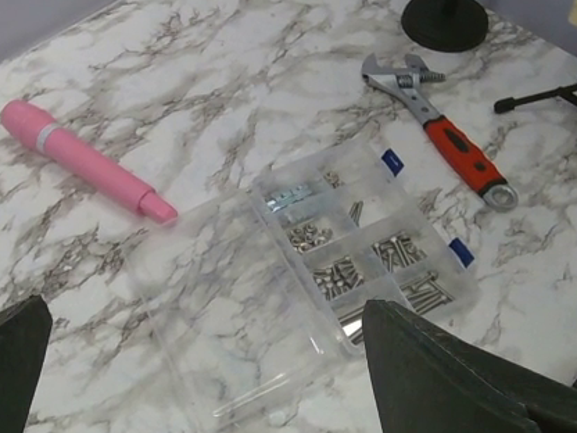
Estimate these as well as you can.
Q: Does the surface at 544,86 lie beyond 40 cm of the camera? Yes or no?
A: Yes.
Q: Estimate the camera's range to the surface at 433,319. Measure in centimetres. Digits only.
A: 51.0
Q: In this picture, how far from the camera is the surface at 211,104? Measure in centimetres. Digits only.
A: 64.7
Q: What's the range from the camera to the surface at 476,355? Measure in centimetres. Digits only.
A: 10.4
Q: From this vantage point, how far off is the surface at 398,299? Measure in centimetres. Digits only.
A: 49.8
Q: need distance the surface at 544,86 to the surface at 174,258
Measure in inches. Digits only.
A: 19.5
